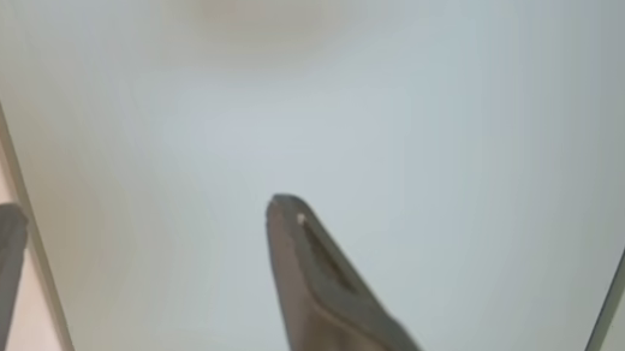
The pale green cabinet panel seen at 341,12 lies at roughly 33 centimetres from the camera.
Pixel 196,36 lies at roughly 32 centimetres from the camera.
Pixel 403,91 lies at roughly 37 centimetres from the camera.
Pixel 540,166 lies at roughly 43 centimetres from the camera.
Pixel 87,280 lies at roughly 41 centimetres from the camera.
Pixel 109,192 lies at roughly 37 centimetres from the camera.
